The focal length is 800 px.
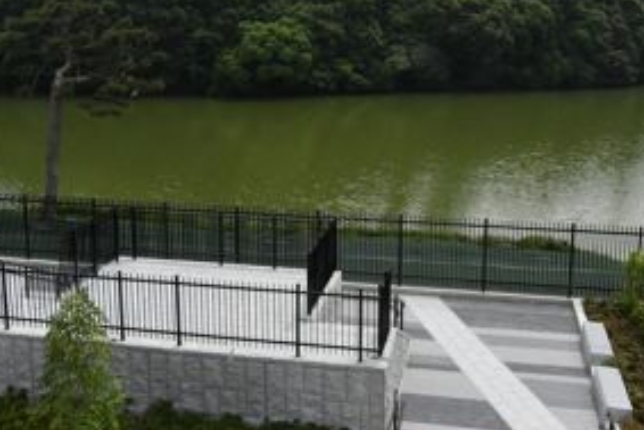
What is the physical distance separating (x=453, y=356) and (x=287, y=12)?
46.2 metres

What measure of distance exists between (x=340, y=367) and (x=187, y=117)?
38964mm

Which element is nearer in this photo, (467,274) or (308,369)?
(308,369)

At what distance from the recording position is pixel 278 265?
15.3m

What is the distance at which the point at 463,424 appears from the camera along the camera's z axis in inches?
427

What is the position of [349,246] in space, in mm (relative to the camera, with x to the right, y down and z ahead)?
(625, 678, 18168)

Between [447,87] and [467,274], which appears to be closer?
[467,274]

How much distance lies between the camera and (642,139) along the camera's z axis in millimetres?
38755

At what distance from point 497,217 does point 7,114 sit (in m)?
34.0

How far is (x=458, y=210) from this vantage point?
25.9 metres

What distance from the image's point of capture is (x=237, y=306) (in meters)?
11.6

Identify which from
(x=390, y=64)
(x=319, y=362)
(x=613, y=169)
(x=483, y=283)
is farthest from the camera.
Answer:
(x=390, y=64)

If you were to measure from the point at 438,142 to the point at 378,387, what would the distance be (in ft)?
97.1

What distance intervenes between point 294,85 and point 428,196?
28.7 m

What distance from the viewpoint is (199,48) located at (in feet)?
181

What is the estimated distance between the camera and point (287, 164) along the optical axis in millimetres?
32757

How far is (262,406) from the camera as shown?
1024cm

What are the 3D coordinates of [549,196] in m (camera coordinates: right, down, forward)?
(7.81, -0.67, 27.30)

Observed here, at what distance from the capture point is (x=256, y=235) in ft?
62.2

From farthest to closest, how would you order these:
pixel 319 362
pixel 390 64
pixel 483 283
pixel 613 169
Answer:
pixel 390 64
pixel 613 169
pixel 483 283
pixel 319 362

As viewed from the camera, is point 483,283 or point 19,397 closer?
point 19,397

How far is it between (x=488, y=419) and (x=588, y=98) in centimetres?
5006

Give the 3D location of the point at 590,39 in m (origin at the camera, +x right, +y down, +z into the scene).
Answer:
(21.22, -13.88, 61.57)
